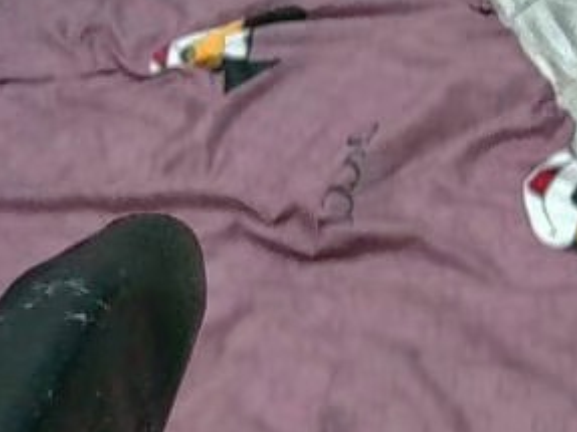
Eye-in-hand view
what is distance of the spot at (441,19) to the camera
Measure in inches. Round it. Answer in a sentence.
Measured from the camera, the spot at (441,19) is 26 inches away.
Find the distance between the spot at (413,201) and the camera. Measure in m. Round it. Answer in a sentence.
In camera coordinates, the spot at (413,201) has a depth of 0.51 metres.
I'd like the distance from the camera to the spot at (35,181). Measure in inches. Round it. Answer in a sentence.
From the viewpoint of this photo, the spot at (35,181) is 22 inches away.
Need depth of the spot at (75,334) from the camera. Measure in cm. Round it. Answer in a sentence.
In this image, the depth of the spot at (75,334) is roughly 7 centimetres.
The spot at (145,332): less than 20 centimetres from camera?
yes
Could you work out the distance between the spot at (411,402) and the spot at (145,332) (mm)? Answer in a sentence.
The 3D distance between the spot at (411,402) and the spot at (145,332) comes to 309 millimetres.
